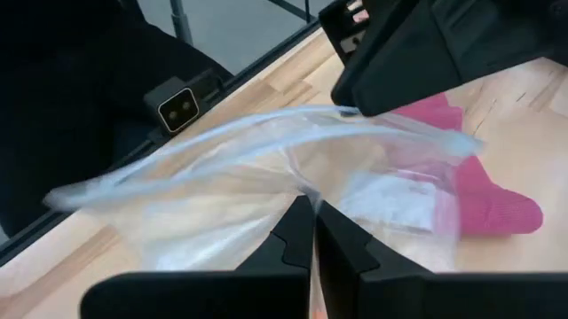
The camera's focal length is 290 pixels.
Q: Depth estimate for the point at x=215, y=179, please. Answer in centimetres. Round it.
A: Approximately 30 centimetres.
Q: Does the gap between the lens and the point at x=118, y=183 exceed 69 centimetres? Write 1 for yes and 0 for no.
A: 0
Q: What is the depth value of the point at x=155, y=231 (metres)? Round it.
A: Approximately 0.28 metres.
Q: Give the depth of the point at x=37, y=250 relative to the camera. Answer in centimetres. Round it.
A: Its depth is about 27 centimetres.
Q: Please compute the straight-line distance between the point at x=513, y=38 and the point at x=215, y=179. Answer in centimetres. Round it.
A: About 26 centimetres, straight-line.
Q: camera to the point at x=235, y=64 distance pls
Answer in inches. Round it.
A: Close to 58 inches.
